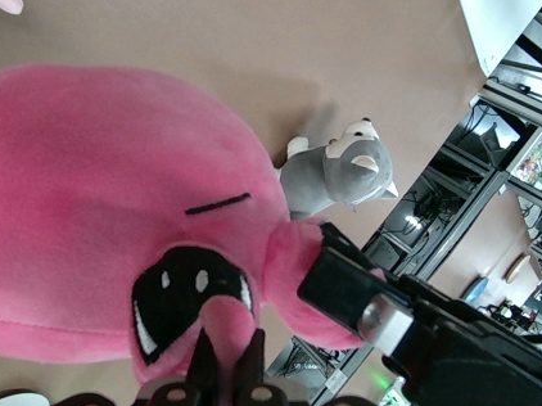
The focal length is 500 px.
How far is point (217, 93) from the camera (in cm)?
66.2
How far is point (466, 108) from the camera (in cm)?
121.0
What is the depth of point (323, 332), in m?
0.248
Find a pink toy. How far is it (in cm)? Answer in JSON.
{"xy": [57, 213], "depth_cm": 19.0}
